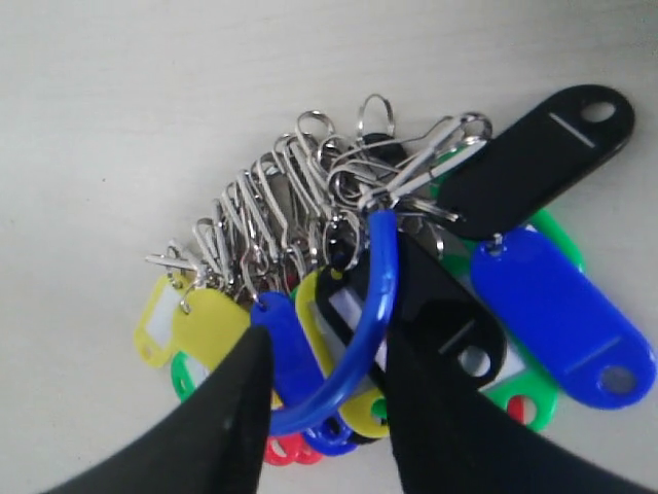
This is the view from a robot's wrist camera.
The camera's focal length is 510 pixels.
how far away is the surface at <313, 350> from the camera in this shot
About 0.132 metres
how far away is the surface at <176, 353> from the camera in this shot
About 0.206 metres
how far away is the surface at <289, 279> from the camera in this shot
About 0.155 metres
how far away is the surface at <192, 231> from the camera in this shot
About 0.208 metres
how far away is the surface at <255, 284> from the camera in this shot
About 0.161 metres
